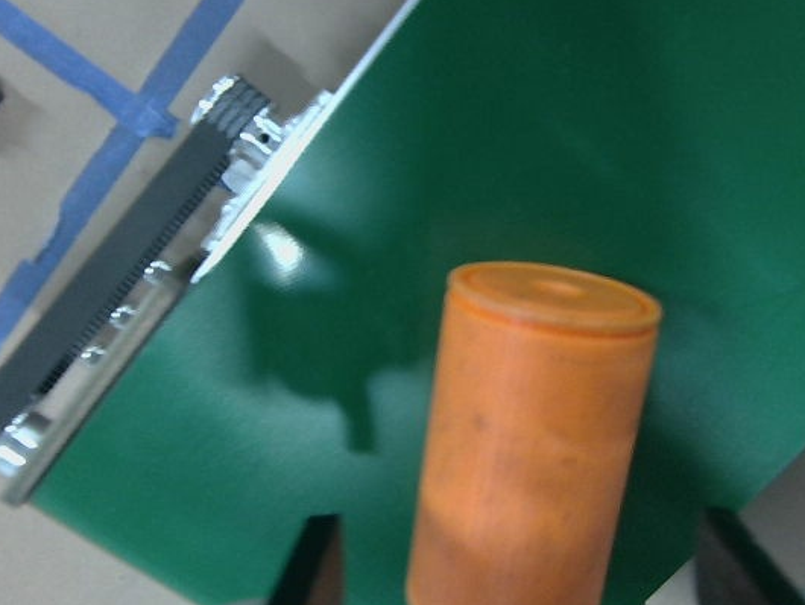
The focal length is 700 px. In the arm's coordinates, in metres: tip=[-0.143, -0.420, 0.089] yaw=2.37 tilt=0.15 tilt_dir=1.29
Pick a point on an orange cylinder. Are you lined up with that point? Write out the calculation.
Orange cylinder: at (532, 452)
Spot straight below the gripper: (514, 538)
Error right in the picture ≈ 0.002 m
Error up in the picture ≈ 0.026 m
Picture right, in the arm's axes = (cos(yaw), sin(yaw)) = (cos(2.37), sin(2.37)) = (-0.717, 0.697)
Picture up, in the arm's axes = (-sin(yaw), cos(yaw)) = (-0.697, -0.717)
Move = error right × picture right + error up × picture up = 0.002 × (-0.717, 0.697) + 0.026 × (-0.697, -0.717) = (-0.020, -0.017) m
Goal = tip + move = (-0.143, -0.420) + (-0.020, -0.017) = (-0.163, -0.437) m
Distance to move = √((-0.020)² + (-0.017)²) = 0.026 m
Lined up (within 0.02 m)? 0.026 ≥ 0.02, so no
